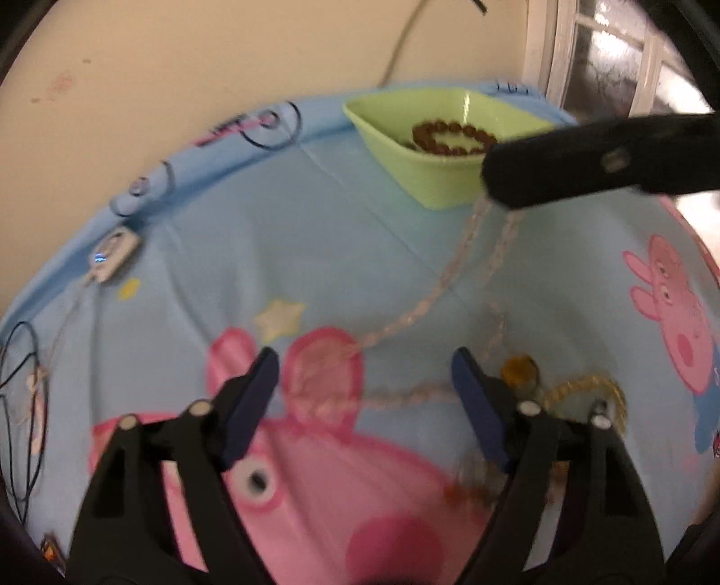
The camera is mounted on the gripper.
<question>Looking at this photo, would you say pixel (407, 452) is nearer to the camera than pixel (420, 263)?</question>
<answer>Yes.</answer>
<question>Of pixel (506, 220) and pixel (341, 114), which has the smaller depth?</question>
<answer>Pixel (506, 220).</answer>
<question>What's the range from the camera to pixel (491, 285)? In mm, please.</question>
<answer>165 mm.</answer>
